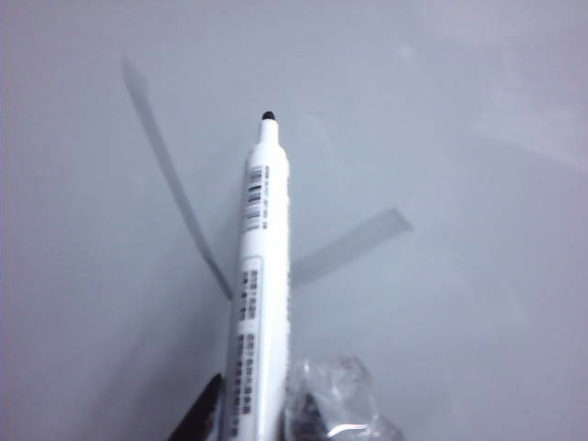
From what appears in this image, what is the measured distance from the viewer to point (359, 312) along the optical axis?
0.20 meters

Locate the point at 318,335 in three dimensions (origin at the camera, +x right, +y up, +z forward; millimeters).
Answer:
(12, -57, 210)

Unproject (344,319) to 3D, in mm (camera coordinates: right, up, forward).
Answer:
(25, -48, 205)

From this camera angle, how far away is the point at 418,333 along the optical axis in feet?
0.65

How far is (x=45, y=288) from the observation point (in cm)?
23.2

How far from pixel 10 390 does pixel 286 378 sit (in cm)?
22.2

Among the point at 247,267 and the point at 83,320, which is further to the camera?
the point at 83,320

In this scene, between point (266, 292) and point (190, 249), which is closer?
point (266, 292)

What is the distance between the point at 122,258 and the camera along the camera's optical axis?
8.55 inches

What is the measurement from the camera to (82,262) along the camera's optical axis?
222 millimetres

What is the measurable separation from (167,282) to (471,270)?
0.482ft

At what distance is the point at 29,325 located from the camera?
0.779 ft

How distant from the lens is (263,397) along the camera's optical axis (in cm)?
9.3

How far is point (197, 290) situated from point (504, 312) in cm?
14.6

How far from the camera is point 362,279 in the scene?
7.79 inches

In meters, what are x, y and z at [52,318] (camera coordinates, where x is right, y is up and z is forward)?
(-0.133, -0.054, 0.234)

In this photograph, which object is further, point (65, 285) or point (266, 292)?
point (65, 285)

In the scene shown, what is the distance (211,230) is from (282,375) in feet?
0.38

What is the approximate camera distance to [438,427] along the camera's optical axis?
0.21 metres

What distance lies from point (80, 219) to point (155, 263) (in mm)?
44

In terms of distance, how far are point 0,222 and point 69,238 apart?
1.57 inches
